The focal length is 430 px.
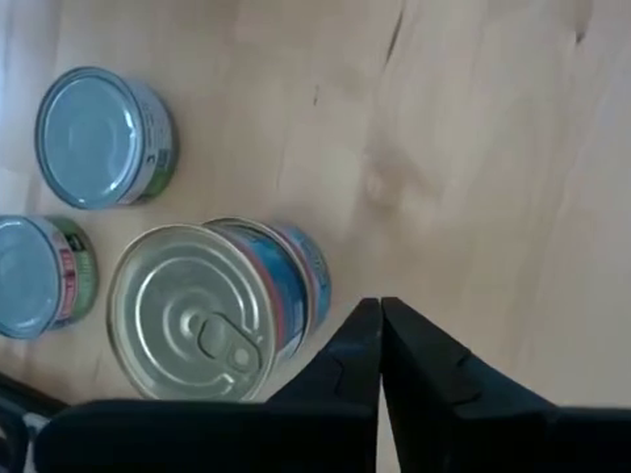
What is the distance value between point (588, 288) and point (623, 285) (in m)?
0.01

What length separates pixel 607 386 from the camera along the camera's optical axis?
0.648ft

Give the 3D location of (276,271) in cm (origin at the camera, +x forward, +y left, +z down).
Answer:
(18.0, 1.6, 1.5)

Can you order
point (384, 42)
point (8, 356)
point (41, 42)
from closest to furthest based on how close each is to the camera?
1. point (384, 42)
2. point (41, 42)
3. point (8, 356)

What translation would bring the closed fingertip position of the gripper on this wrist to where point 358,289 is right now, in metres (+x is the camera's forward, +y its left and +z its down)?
(0.126, -0.011, 0.009)

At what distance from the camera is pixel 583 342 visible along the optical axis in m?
0.20

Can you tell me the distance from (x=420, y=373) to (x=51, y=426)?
49 millimetres

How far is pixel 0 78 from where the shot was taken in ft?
1.03

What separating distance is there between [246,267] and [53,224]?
18.9 centimetres

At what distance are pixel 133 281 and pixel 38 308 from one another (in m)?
0.14

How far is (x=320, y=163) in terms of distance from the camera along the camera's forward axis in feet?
0.78

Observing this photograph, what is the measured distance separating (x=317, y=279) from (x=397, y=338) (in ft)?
0.45

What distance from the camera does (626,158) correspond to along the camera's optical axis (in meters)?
0.19

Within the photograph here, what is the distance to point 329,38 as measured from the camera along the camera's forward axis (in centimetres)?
23.1

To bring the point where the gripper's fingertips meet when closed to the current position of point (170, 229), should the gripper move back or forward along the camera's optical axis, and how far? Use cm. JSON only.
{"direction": "forward", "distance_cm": 6.1}

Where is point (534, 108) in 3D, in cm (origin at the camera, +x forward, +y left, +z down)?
(20.0, -10.5, -6.1)

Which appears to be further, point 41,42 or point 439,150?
point 41,42

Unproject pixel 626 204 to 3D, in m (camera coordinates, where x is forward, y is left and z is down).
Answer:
(0.190, -0.143, -0.015)

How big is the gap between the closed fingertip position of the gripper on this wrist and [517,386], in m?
0.05

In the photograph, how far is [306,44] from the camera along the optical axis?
23.5 cm

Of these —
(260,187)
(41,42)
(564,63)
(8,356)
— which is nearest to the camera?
(564,63)

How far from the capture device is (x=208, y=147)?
0.26 meters

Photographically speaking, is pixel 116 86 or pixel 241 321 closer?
pixel 241 321

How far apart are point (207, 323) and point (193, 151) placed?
0.13 metres

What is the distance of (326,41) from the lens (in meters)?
0.23

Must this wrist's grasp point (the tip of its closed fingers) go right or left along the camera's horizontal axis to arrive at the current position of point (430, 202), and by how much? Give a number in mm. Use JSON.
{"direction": "right", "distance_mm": 46}

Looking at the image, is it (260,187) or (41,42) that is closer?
(260,187)
